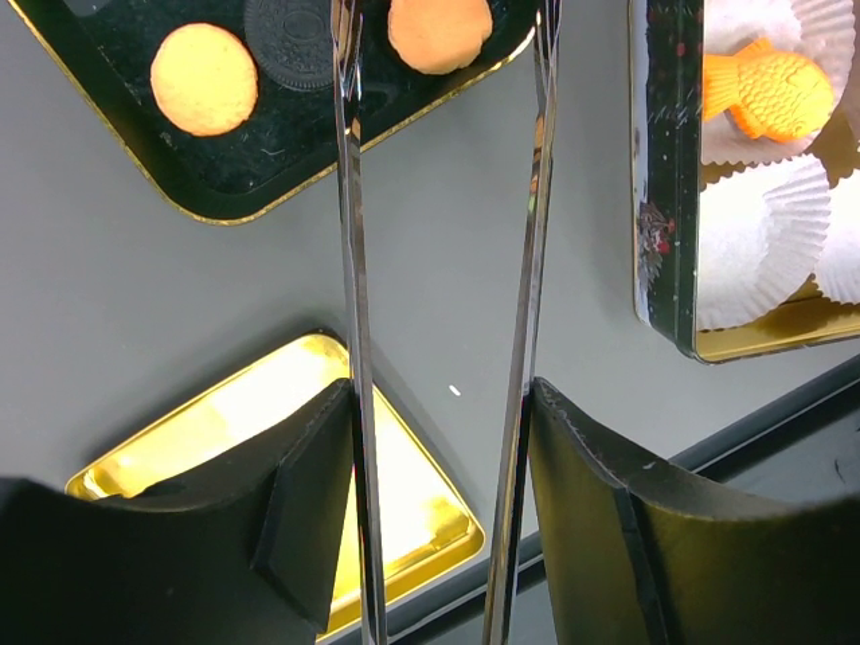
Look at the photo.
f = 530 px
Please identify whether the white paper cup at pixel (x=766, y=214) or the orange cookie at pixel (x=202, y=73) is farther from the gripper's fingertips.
The white paper cup.
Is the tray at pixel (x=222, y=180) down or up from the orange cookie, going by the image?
Down.
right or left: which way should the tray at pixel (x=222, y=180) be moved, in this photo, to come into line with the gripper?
Right.
